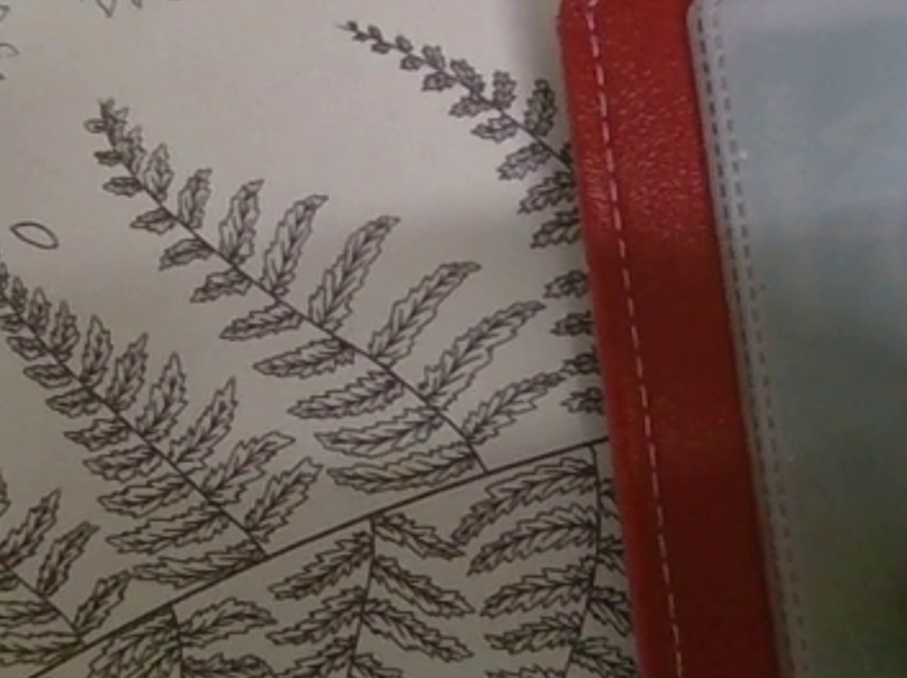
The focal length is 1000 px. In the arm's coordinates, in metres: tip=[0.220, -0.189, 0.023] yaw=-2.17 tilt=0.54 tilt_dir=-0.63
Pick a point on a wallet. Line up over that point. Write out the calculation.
Wallet: at (903, 175)
Going straight down, the gripper lands at: (423, 538)
Offset right in the image ≈ 0.048 m
Offset up in the image ≈ 0.036 m
Image right, in the arm's axes = (cos(yaw), sin(yaw)) = (cos(-2.17), sin(-2.17)) = (-0.564, -0.826)
Image up, in the arm's axes = (-sin(yaw), cos(yaw)) = (0.826, -0.564)
Move = offset right × image right + offset up × image up = 0.048 × (-0.564, -0.826) + 0.036 × (0.826, -0.564) = (0.003, -0.060) m
Target = tip + move = (0.220, -0.189) + (0.003, -0.060) = (0.223, -0.249) m
Distance to move = √(0.003² + (-0.060)²) = 0.060 m
Already lined up (within 0.02 m)? 0.060 ≥ 0.02, so no
